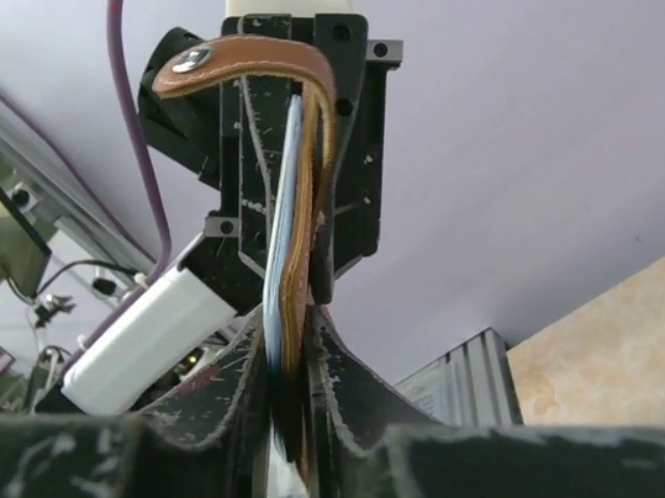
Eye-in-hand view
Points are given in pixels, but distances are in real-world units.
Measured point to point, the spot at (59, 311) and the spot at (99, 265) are 324.2 centimeters apart.
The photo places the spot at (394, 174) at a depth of 65.7 centimeters.
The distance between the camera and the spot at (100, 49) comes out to 63.0 centimeters.
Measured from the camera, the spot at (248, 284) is 34.5 centimeters away.
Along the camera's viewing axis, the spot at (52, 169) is 70.4 centimeters out.
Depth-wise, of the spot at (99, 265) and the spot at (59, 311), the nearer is the spot at (99, 265).
